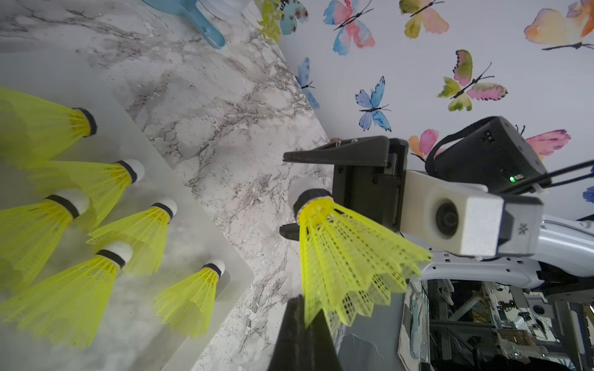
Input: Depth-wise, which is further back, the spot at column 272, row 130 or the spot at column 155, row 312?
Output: spot at column 272, row 130
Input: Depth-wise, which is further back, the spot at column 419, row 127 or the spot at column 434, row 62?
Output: spot at column 419, row 127
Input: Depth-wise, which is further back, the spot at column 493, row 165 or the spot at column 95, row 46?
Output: spot at column 95, row 46
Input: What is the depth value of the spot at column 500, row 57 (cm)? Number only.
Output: 44.8
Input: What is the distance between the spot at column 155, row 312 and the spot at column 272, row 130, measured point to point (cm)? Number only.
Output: 35.7
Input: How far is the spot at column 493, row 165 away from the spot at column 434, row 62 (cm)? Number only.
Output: 46.3
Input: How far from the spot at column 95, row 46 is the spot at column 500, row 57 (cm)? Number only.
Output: 71.8
